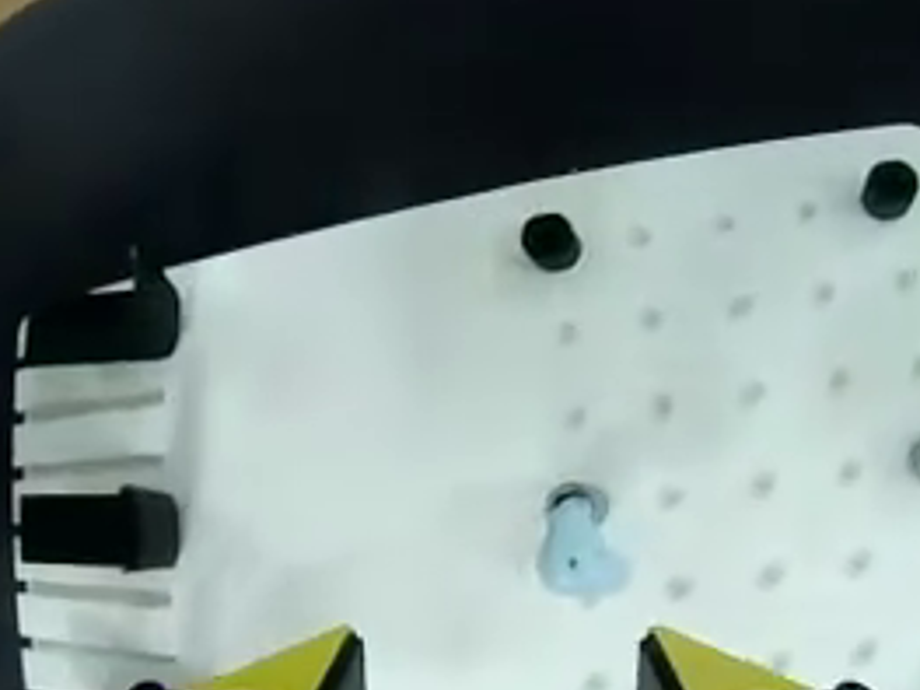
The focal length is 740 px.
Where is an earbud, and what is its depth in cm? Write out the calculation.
Location: (578, 551)
Opposite edges: (584, 485), (584, 600)
Size in pixels = 600 − 485 = 115 px
Real size ≈ 2.6 cm
Distance from the camera = focal length × real size / size in pixels = 740 × 2.6 / 115 = 16.7 cm
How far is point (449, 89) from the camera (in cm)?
20.0
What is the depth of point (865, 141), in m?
0.161
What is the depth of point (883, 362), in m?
0.153
